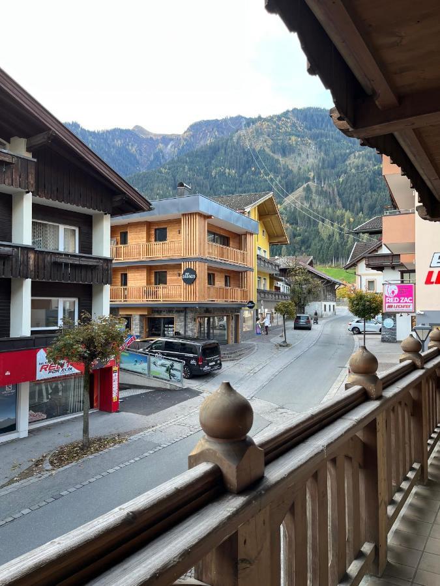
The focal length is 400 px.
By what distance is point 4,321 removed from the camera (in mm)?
11297

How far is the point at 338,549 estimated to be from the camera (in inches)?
69.6

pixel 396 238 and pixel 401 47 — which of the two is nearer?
pixel 401 47

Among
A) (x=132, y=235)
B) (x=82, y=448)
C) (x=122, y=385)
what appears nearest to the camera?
(x=82, y=448)

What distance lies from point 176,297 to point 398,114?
19.3 metres

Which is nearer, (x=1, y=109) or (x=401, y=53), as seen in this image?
(x=401, y=53)

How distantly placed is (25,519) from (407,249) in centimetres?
1656

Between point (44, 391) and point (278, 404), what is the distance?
7.31 metres

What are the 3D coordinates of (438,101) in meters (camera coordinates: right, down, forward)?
(1.14, -1.00, 2.08)

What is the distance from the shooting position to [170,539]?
914 millimetres

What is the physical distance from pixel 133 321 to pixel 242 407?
22328 mm

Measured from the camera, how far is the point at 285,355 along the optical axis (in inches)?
878

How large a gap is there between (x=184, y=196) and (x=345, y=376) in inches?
474

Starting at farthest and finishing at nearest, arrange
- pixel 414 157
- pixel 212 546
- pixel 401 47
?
pixel 414 157 → pixel 401 47 → pixel 212 546

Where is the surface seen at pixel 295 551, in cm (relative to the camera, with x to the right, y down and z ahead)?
(27, 91, 140)

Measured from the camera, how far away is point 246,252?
86.4 ft

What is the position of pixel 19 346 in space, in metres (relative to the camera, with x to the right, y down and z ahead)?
(-5.43, 1.46, 10.83)

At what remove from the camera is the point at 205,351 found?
55.6ft

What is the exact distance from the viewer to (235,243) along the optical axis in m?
26.8

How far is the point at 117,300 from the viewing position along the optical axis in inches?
901

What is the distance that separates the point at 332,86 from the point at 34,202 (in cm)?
1227

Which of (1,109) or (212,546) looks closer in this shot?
(212,546)

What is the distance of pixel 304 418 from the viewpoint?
5.42 ft
